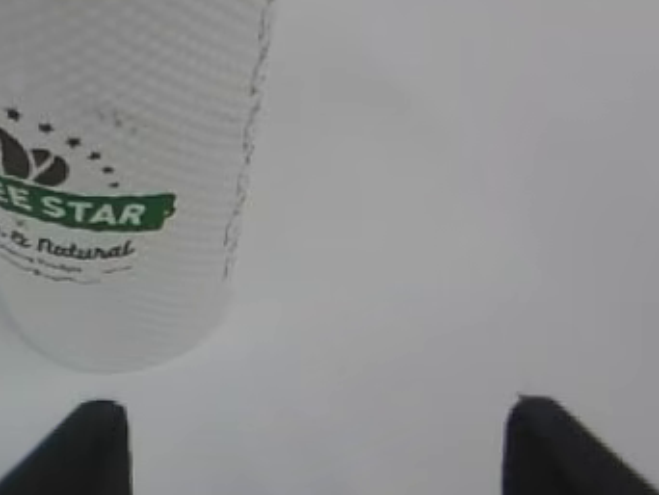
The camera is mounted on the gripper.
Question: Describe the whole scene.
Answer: A pale, nearly empty surface fills most of the view. At the upper left is a white textured cup, partly cut off, with a logo of stars, bean shapes and a green banner. The dark tips of a gripper show at the bottom left and bottom right.

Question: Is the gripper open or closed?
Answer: The gripper is open.

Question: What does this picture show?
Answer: A white cup with a dark and green printed logo is on a plain pale surface, with two dark gripper fingers at the bottom edge of the view.

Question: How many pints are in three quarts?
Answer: There are six pints in three quarts.

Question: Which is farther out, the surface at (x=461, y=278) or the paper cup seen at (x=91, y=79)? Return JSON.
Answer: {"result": "surface at (x=461, y=278)"}

